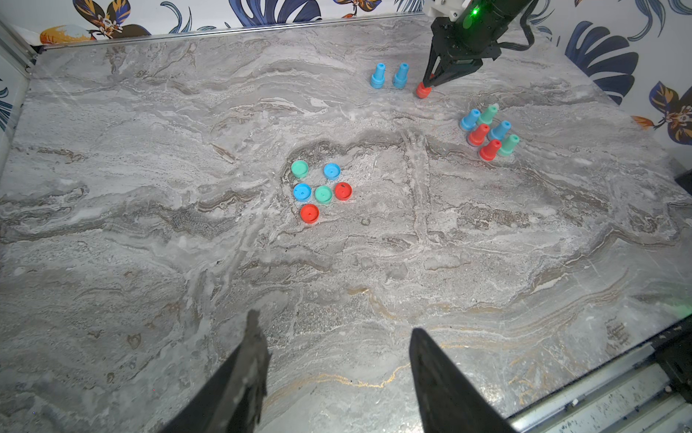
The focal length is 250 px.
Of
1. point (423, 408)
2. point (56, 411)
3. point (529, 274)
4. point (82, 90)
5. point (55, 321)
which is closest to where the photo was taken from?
point (423, 408)

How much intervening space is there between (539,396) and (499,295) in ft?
0.343

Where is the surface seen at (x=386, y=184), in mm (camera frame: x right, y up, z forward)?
(63, 49, 392)

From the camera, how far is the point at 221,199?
0.348 metres

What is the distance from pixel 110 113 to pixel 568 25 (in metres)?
1.049

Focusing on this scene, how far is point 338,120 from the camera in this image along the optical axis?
17.08 inches

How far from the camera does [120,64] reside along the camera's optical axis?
42.8 cm

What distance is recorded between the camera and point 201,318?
0.287 metres

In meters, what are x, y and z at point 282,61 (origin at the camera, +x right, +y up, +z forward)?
(-0.129, 0.292, 0.481)

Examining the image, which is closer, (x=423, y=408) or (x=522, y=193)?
(x=423, y=408)

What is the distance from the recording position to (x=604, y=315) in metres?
0.349

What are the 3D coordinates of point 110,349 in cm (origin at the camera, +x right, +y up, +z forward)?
(-25.3, -13.4, 26.5)

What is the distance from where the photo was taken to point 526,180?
0.428m

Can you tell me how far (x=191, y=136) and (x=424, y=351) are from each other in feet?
1.428

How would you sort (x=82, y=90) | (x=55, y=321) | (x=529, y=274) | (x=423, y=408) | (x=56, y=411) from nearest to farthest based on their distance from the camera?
(x=423, y=408) < (x=56, y=411) < (x=55, y=321) < (x=529, y=274) < (x=82, y=90)

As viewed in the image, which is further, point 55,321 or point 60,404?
point 55,321

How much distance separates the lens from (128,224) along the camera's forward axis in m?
0.318

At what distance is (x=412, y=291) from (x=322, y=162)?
222mm

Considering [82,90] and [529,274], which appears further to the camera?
[82,90]

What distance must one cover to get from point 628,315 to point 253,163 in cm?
55.9

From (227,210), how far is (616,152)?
0.696 metres

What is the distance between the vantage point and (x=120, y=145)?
36.2cm

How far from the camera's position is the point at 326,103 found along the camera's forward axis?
0.448 meters
